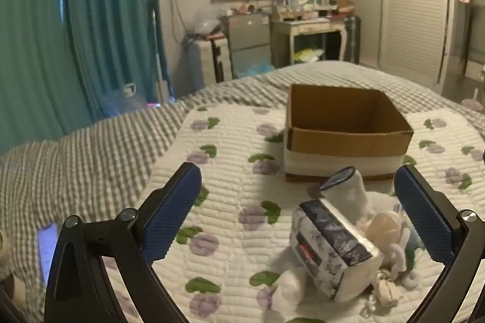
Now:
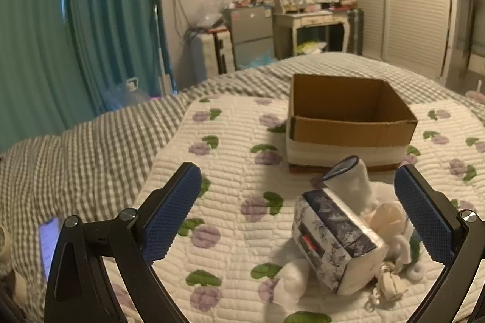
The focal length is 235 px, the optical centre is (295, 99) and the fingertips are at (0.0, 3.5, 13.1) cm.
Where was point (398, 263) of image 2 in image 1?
[394, 271]
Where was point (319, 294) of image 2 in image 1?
[316, 300]
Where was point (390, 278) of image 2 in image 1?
[386, 285]
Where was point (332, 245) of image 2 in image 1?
[329, 254]
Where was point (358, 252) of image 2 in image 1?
[354, 260]
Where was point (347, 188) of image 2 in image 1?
[343, 198]
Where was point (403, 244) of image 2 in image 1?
[398, 252]
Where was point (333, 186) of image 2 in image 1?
[330, 196]
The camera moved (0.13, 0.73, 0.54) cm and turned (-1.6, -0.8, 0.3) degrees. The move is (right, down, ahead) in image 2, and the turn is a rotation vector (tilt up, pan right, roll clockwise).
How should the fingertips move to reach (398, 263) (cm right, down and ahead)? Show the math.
Match in image 1: (394, 271)
Lens distortion: too large to triangulate
Depth by eye: about 20.2 cm
Right of the camera: about 12.0 cm
Down from the camera: about 19.1 cm
From the fingertips = (right, down, depth) - fingertips = (12.0, 19.1, 20.2) - (0.0, 3.5, 13.1) = (12.0, 15.6, 7.1) cm
Between the fingers? no
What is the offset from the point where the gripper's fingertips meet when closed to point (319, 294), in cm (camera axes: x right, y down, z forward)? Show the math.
Match in image 1: (316, 300)
Lens distortion: too large to triangulate
Depth by eye: about 20.0 cm
Right of the camera: about 2.8 cm
Down from the camera: about 22.6 cm
From the fingertips = (right, down, depth) - fingertips = (2.8, 22.6, 20.0) - (0.0, 3.5, 13.1) = (2.8, 19.1, 6.9) cm
Between the fingers? no
